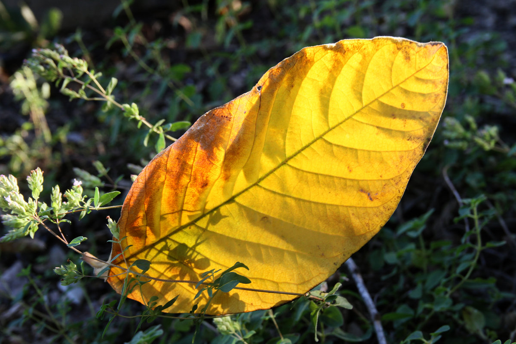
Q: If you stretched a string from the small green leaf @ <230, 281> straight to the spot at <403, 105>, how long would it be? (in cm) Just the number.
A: 8.6
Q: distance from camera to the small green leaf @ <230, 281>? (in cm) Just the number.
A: 20.3
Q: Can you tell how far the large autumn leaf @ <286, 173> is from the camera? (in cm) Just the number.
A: 20.9
